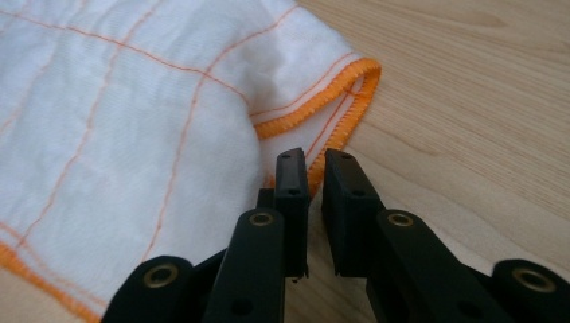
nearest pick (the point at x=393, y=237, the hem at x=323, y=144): the point at x=393, y=237
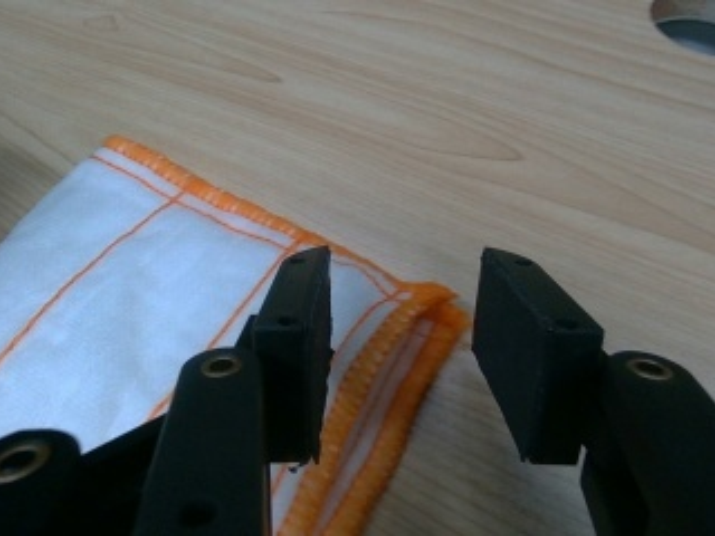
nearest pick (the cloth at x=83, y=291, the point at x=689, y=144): the cloth at x=83, y=291
